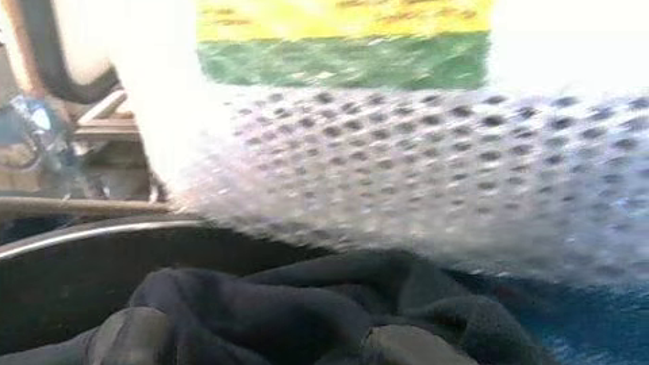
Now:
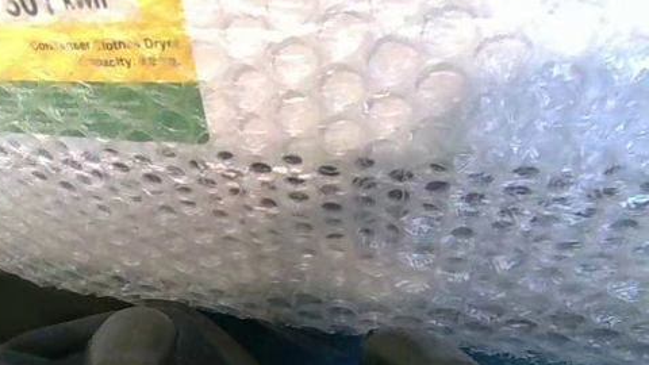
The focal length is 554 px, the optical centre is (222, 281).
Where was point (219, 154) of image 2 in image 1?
[490, 99]
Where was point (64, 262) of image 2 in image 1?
[290, 212]
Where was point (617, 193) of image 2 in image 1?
out of view
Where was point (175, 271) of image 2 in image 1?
[405, 217]
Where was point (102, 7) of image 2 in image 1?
out of view
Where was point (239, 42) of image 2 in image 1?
out of view
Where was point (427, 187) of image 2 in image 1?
out of view
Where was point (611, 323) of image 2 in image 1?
out of view
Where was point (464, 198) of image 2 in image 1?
out of view
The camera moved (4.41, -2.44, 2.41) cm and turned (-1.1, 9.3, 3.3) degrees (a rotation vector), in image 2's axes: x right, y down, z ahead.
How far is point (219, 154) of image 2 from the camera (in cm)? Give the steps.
In image 1: (490, 99)
Lens distortion: small
Corrected for the turn = (490, 99) rotated by (1.1, -9.3, -3.3) degrees = (377, 87)
Shift in x = 377 − 219 = 158 px
Pixels from centre = 377 − 222 = 155 px
Depth = (focal length × move right − pixels from centre × move ahead) ÷ shift = (554 × 4.41 − 155 × 2.41) ÷ 158 = (2443.14 − 373.55) ÷ 158 = 2069.59 ÷ 158 = 13.1 cm
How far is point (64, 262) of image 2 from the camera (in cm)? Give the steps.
In image 1: (290, 212)
Lens distortion: small
Corrected for the turn = (290, 212) rotated by (1.1, -9.3, -3.3) degrees = (195, 200)
Shift in x = 195 − 64 = 131 px
Pixels from centre = 195 − 222 = -27 px
Depth = (focal length × move right − pixels from centre × move ahead) ÷ shift = (554 × 4.41 − (-27) × 2.41) ÷ 131 = (2443.14 − (-65.07)) ÷ 131 = 2508.21 ÷ 131 = 19.1 cm
